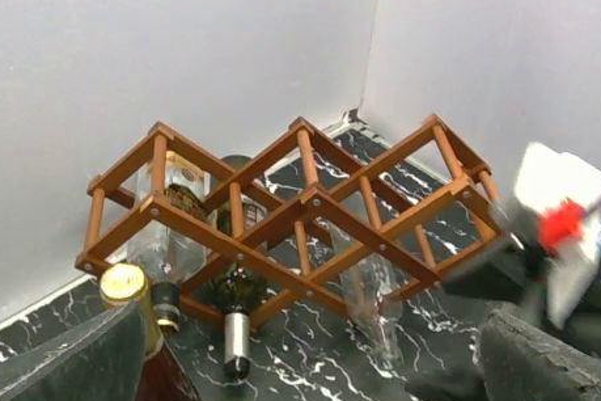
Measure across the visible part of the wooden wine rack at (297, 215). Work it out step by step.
Real size ≈ 19.7 cm
Edges: (284, 134), (289, 304)
Size in the image = √((289 − 284)² + (304 − 134)²) = 170 px
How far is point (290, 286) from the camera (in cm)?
64.1
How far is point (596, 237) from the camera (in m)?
0.26
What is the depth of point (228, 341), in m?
0.63
